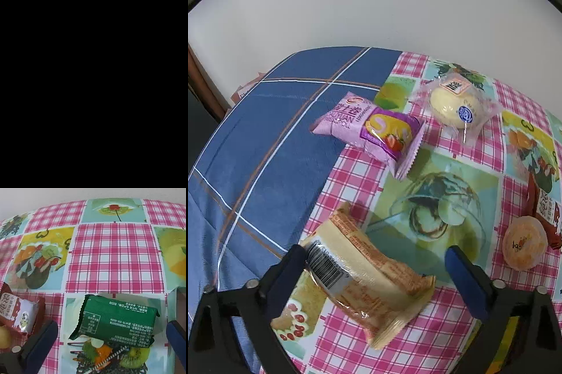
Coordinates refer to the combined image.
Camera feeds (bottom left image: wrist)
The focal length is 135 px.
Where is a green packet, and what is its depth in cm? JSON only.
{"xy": [117, 320], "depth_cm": 12.0}
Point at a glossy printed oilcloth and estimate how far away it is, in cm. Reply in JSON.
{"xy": [115, 258], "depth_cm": 17.6}
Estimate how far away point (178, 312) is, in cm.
13.9
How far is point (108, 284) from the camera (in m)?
0.162
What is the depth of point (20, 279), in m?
0.171
